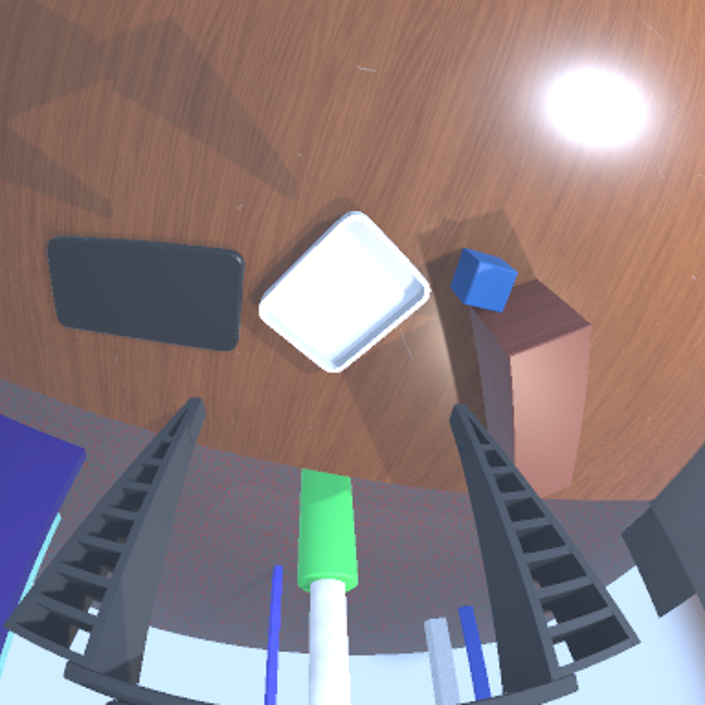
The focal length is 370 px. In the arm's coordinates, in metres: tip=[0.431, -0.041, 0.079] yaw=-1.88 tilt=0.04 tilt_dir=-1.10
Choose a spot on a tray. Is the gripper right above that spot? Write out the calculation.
Tray: pixel (344, 292)
Going straight down, the gripper lands at: (325, 304)
Gap right in the picture ~ 0.013 m
Gap up in the picture ~ 0.008 m
Picture right, in the arm's axes = (cos(yaw), sin(yaw)) = (cos(-1.88), sin(-1.88)) = (-0.304, -0.953)
Picture up, in the arm's axes = (-sin(yaw), cos(yaw)) = (0.953, -0.304)
Move = gap right * picture right + gap up * picture up = 0.013 * (-0.304, -0.953) + 0.008 * (0.953, -0.304) = (0.004, -0.015) m
Goal = tip + move = (0.431, -0.041) + (0.004, -0.015) = (0.435, -0.056) m
Distance to move = sqrt(0.004**2 + (-0.015)**2) = 0.016 m
Lined up (within 0.02 m)? 0.016 < 0.02, so yes
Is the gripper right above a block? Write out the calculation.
Block: pixel (483, 279)
Going straight down, the gripper lands at: (325, 304)
Gap right in the picture ~ 0.097 m
Gap up in the picture ~ 0.032 m
Picture right, in the arm's axes = (cos(yaw), sin(yaw)) = (cos(-1.88), sin(-1.88)) = (-0.304, -0.953)
Picture up, in the arm's axes = (-sin(yaw), cos(yaw)) = (0.953, -0.304)
Move = gap right * picture right + gap up * picture up = 0.097 * (-0.304, -0.953) + 0.032 * (0.953, -0.304) = (0.001, -0.102) m
Goal = tip + move = (0.431, -0.041) + (0.001, -0.102) = (0.432, -0.143) m
Distance to move = sqrt(0.001**2 + (-0.102)**2) = 0.102 m
Lined up (within 0.02 m)? 0.102 >= 0.02, so no
